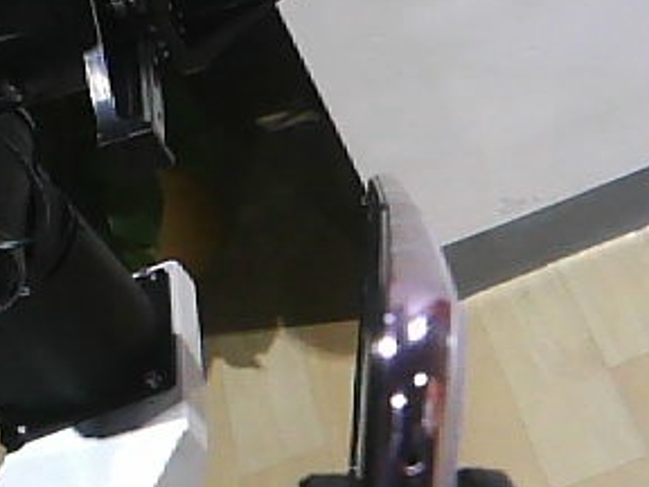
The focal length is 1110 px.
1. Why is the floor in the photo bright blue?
The floor isn't blue; it's a light tan wood-look color.
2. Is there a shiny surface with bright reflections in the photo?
Yes, the upright piece near the middle has several bright reflections on it.
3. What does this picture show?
A close view of black and white mechanical parts and a shiny, rounded upright piece, with a pale panel and a light wood-look floor behind them.
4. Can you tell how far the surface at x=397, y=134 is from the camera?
1.29 meters
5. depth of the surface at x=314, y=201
1.74 meters
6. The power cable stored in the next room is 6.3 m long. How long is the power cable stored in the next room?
6.3 m
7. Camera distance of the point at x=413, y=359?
0.10 meters
